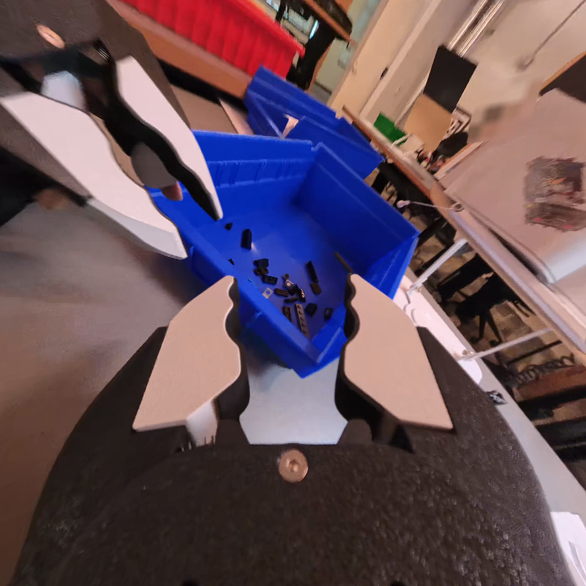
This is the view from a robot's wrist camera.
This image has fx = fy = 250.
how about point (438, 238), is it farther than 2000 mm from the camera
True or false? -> true
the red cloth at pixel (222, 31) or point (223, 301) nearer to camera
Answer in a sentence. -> Point (223, 301) is closest.
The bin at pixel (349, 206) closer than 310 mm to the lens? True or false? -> false
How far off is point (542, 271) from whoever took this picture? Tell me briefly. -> 245 mm from the camera.
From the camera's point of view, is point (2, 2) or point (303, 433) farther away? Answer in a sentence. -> Point (303, 433) is the more distant one.
